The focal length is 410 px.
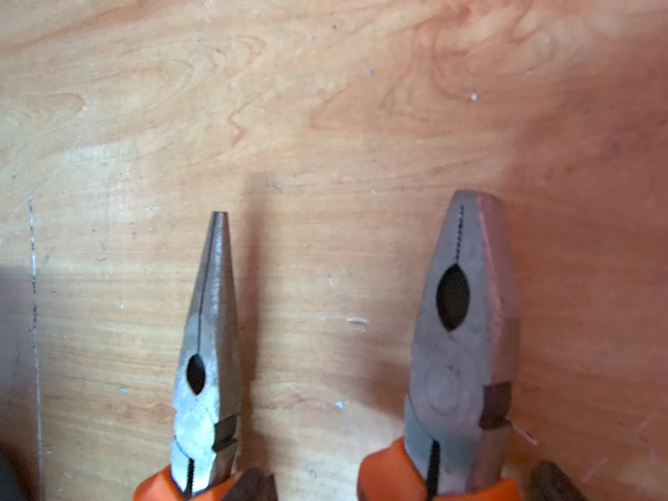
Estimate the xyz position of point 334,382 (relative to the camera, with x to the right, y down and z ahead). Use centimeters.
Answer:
(0.1, 3.6, 12.1)

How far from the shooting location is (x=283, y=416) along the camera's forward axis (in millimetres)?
130

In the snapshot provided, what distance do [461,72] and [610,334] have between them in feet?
0.232

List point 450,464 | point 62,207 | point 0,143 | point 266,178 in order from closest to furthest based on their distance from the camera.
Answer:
1. point 450,464
2. point 266,178
3. point 62,207
4. point 0,143

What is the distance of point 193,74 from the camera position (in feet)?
0.518

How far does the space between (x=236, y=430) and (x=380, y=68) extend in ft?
0.360

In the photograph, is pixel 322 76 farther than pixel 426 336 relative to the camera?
Yes

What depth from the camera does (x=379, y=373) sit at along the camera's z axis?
0.372ft

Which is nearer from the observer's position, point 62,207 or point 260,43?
point 260,43

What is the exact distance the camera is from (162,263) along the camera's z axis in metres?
0.162

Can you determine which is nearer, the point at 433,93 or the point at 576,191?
the point at 576,191

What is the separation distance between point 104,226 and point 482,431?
16.3 cm

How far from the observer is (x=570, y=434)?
0.087m

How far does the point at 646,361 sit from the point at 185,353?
12.0 cm

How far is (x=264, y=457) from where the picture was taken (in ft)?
0.438

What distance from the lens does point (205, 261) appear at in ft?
0.417

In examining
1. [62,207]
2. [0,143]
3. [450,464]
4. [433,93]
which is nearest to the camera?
[450,464]

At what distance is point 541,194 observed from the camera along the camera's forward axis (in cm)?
9.2

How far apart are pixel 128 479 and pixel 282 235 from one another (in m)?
0.108

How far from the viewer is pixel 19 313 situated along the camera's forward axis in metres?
0.211

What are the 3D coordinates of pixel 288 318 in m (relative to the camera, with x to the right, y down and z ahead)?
(-0.013, 0.019, 0.131)

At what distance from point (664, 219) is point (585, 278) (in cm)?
2.0

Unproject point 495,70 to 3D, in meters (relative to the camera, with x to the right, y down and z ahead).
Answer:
(0.041, -0.043, 0.100)
